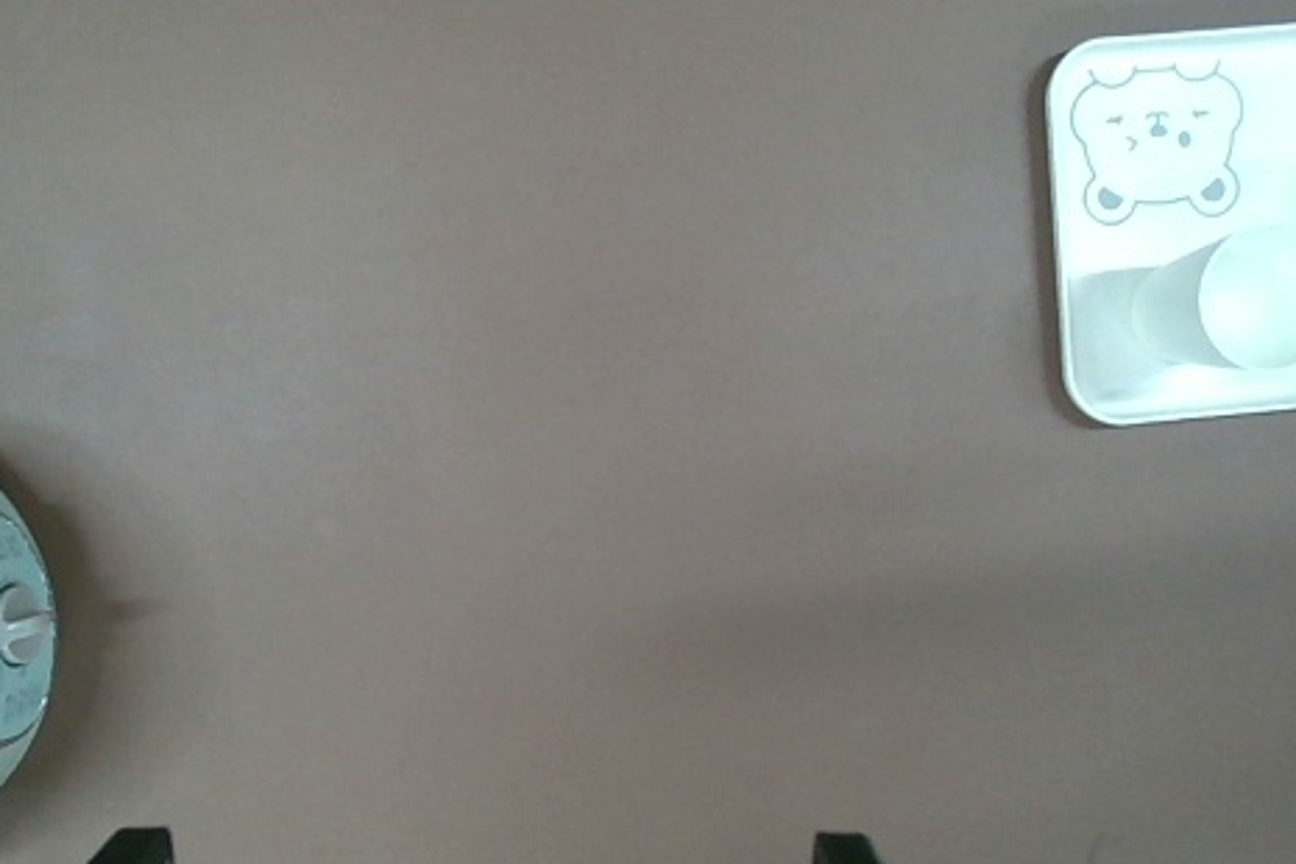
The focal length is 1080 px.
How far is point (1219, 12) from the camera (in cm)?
62.4
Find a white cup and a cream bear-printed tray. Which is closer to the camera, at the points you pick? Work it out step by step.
White cup: at (1255, 302), depth ≈ 54.0 cm
Cream bear-printed tray: at (1185, 137), depth ≈ 62.5 cm
Depths: 54.0 < 62.5
Closer: white cup
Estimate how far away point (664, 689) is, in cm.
63.5
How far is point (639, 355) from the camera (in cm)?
62.3
